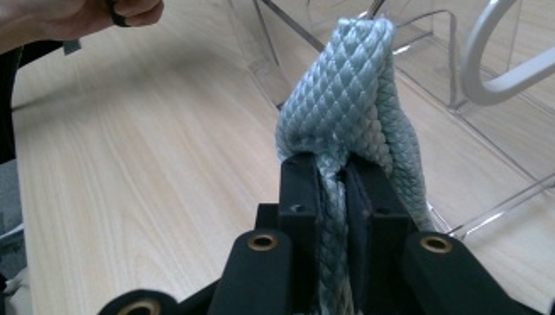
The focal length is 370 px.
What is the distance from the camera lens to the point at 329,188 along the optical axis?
9.2 centimetres

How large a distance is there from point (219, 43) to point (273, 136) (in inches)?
6.65

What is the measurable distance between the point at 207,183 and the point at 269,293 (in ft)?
0.683

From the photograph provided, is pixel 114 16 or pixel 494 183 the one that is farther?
pixel 114 16

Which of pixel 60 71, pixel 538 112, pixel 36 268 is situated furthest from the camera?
pixel 60 71

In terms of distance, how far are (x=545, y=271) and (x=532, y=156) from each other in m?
0.070

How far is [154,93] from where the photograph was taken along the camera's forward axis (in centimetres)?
35.7

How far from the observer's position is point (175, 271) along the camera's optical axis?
0.216 metres

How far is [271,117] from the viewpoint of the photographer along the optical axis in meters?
0.287

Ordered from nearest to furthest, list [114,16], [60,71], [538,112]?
1. [538,112]
2. [114,16]
3. [60,71]

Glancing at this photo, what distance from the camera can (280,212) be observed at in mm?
74

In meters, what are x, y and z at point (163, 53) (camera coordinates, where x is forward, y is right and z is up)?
(0.412, -0.127, 0.116)

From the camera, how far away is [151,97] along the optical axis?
356mm

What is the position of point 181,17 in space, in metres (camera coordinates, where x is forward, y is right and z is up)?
(0.468, -0.121, 0.177)

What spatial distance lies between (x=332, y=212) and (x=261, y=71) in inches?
10.35

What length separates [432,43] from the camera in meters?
0.297

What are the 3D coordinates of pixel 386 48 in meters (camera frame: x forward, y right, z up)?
(0.085, 0.025, 0.025)

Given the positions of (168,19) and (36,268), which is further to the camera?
(168,19)

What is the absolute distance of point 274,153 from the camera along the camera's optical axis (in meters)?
0.260

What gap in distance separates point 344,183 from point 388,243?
2.5cm

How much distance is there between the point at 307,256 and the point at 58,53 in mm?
543

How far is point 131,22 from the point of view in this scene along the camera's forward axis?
31.8 centimetres

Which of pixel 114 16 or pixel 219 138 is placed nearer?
pixel 219 138
